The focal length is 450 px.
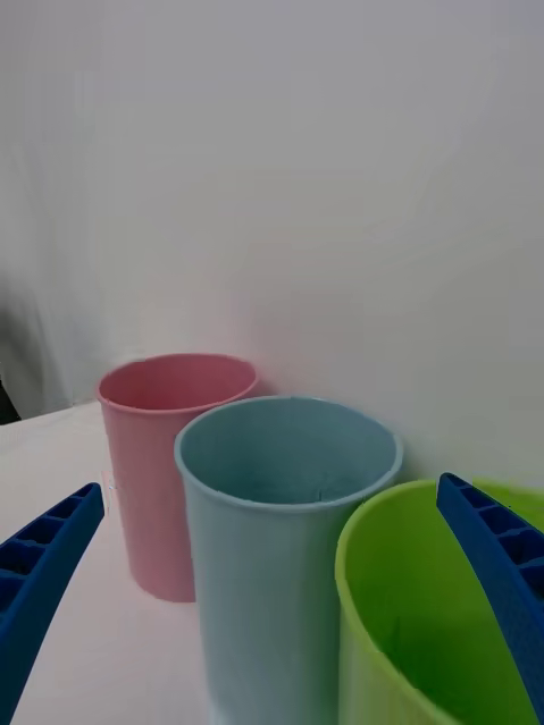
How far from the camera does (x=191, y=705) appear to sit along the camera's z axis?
0.36 meters

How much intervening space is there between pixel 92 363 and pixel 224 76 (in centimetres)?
71.5

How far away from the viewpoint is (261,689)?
318 mm

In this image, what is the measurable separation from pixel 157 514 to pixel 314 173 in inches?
13.33

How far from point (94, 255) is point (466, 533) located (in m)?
0.85

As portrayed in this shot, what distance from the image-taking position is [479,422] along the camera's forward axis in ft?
1.01

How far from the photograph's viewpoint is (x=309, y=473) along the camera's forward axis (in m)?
0.41

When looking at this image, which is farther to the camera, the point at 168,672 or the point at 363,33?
the point at 168,672

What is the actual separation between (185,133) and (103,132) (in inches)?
10.11

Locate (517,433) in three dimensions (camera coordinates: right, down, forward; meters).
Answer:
(0.159, 0.046, 0.289)

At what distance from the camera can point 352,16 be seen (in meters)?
0.32

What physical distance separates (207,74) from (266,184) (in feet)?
0.49

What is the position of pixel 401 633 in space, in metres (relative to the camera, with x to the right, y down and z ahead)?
(0.088, 0.185, 0.300)

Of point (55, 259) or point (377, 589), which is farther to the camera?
point (55, 259)

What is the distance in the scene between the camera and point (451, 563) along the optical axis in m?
0.28

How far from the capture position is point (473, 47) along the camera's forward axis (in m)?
0.26

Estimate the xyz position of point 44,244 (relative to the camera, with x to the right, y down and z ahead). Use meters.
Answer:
(-0.572, -0.298, 1.113)

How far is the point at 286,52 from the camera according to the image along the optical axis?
37.5 cm

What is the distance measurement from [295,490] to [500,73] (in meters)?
0.35

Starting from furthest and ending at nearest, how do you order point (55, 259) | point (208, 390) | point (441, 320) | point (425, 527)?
1. point (55, 259)
2. point (208, 390)
3. point (441, 320)
4. point (425, 527)

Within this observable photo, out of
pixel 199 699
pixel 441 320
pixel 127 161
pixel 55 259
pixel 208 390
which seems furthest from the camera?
pixel 55 259

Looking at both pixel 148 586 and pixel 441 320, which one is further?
pixel 148 586

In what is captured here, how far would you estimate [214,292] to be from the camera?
0.54m
